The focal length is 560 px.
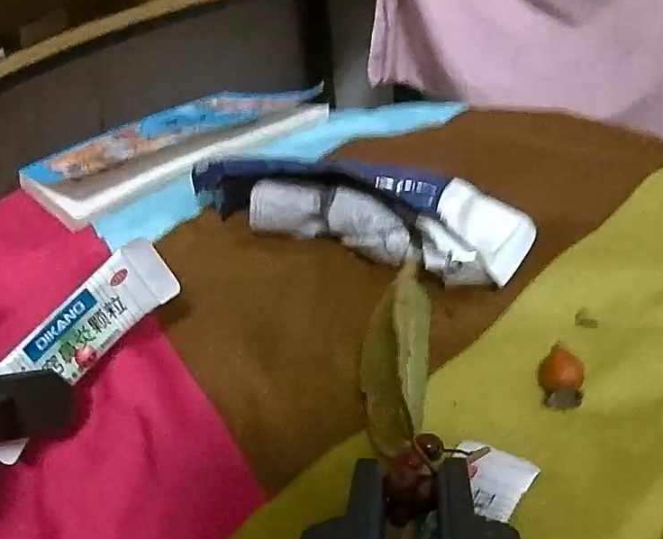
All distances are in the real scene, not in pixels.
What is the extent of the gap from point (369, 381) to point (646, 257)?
0.121m

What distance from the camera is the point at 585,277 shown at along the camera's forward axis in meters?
0.185

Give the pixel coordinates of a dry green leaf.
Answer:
(399, 361)

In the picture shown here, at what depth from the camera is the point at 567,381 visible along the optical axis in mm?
147

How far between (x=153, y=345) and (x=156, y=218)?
0.095m

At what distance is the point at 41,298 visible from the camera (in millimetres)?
213

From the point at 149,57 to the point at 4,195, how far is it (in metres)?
0.417

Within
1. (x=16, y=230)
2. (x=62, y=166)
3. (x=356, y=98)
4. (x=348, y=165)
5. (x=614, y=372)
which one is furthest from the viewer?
(x=356, y=98)

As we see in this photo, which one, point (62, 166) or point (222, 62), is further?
point (222, 62)

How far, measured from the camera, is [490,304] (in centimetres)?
18.2

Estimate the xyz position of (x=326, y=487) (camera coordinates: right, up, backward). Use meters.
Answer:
(-0.002, -0.052, -0.127)

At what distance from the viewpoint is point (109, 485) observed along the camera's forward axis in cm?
13.4

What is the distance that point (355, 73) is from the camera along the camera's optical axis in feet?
4.399

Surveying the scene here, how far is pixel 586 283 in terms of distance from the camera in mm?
183

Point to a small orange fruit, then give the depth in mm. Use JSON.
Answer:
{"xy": [563, 368], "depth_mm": 150}

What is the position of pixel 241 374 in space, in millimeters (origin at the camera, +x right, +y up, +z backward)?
(-27, -31, -163)

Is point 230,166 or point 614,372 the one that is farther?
point 230,166

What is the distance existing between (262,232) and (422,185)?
71mm

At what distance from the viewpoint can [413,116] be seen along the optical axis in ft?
1.170
